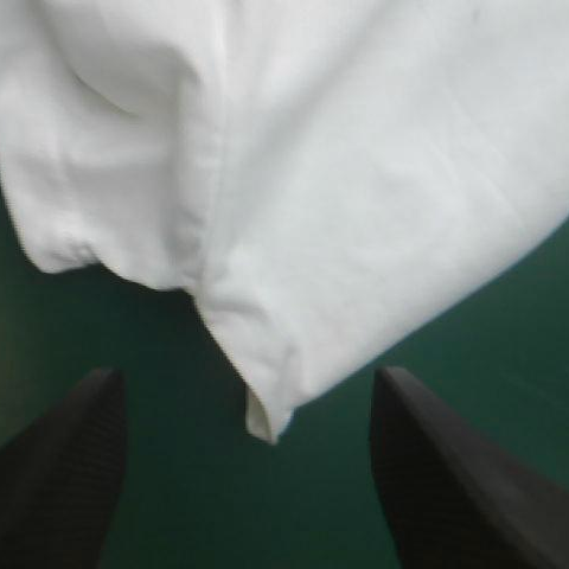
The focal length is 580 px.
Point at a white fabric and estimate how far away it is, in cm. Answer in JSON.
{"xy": [325, 166], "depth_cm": 22.4}
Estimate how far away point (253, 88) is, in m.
0.212
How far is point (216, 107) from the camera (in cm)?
21.4
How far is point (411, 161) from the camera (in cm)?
22.7
